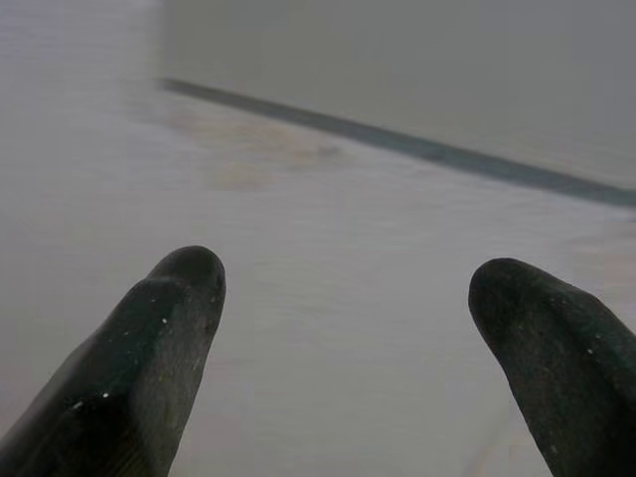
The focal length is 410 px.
(1) What's the distance from my viewpoint to the surface at (x=75, y=171) (centimeters)?
Solution: about 26 cm
(2) Tell me: the surface at (x=24, y=35) or the surface at (x=558, y=399), which is nearer the camera?
Solution: the surface at (x=558, y=399)
(3) Depth check: is the surface at (x=181, y=90) in front of the surface at (x=130, y=347) from the camera's point of view? (yes/no)
Solution: no
(4) Please verify whether the lens is less than 60 cm from the surface at (x=117, y=258). (yes/no)
Solution: yes
